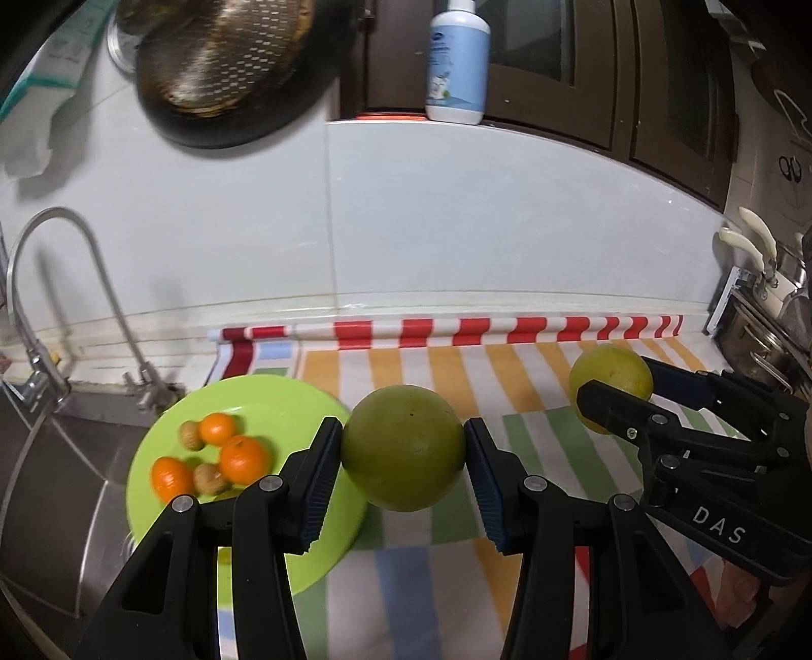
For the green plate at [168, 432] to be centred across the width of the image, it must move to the right.
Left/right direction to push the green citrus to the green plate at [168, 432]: left.
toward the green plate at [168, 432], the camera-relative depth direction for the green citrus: farther
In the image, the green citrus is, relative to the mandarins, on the right.
